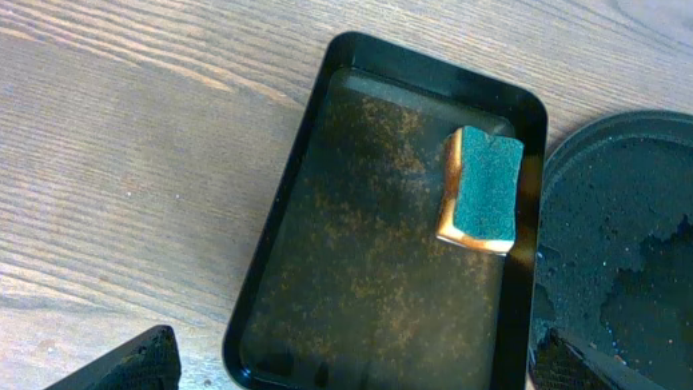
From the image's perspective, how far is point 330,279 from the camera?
305 mm

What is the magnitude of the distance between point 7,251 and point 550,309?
1.246 ft

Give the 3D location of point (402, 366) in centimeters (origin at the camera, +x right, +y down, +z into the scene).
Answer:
(3.8, 11.6, 29.2)

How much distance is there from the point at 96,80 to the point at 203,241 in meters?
0.153

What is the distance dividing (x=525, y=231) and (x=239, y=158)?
22.0 centimetres

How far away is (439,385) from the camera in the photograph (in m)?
0.291

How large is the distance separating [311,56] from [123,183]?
0.597 ft

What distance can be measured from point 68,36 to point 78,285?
7.81 inches

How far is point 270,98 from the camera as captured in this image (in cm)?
35.4

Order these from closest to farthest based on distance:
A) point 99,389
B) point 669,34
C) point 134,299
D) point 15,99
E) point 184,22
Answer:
point 99,389
point 134,299
point 15,99
point 184,22
point 669,34

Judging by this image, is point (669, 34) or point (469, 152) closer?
point (469, 152)

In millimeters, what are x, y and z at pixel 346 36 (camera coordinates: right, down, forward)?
(0, -123, 339)

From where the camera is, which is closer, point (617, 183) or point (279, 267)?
point (279, 267)

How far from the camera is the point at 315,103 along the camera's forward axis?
1.094 feet

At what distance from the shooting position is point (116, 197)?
306 millimetres

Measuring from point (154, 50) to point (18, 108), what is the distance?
0.344 ft

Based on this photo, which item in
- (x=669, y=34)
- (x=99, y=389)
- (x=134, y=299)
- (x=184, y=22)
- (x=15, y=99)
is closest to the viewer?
(x=99, y=389)

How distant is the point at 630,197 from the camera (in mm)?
375

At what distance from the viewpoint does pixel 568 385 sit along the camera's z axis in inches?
3.22

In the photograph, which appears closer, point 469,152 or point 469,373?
point 469,373

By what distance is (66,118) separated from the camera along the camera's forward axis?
0.320 metres

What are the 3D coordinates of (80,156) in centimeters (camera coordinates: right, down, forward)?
(-18.9, -2.7, 31.2)

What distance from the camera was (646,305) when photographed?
339mm
